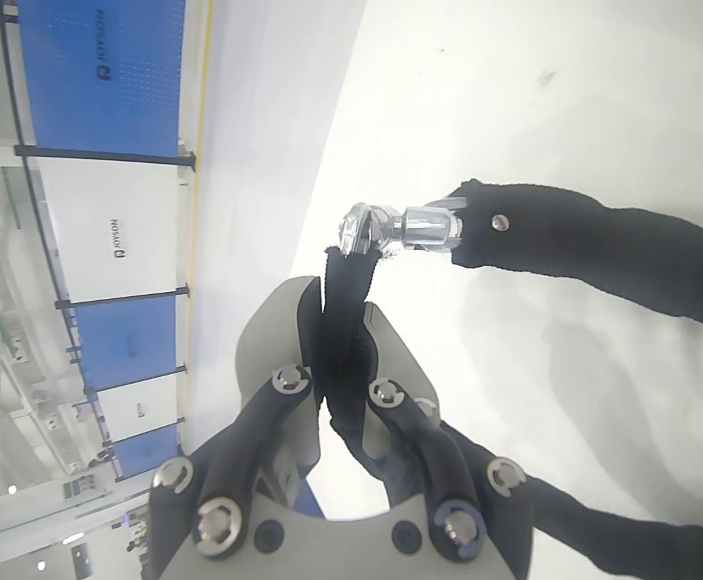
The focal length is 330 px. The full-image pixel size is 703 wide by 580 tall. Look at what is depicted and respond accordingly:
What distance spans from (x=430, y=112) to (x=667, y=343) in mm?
205

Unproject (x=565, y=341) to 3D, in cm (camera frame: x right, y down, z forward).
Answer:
(12.6, 3.0, 18.9)

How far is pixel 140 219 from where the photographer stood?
2.787 meters

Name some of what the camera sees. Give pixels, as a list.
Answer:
- lock (607, 252)

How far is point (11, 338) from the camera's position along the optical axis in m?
3.642

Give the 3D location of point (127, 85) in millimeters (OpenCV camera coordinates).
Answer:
(-1543, -1416, 2166)

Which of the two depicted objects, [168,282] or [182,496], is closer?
[182,496]

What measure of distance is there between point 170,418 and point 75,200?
3.413 meters

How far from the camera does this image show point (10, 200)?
287.3 centimetres

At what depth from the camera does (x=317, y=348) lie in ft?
0.367

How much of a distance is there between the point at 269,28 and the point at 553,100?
2055 mm

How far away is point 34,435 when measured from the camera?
170.05 inches

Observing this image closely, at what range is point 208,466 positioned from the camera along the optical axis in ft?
0.231

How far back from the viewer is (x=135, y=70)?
2.152m

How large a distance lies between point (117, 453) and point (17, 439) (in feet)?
5.296

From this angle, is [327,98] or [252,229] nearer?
[327,98]

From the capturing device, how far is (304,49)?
1489mm

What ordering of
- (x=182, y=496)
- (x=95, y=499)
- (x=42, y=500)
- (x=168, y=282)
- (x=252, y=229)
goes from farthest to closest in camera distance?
(x=95, y=499), (x=42, y=500), (x=168, y=282), (x=252, y=229), (x=182, y=496)
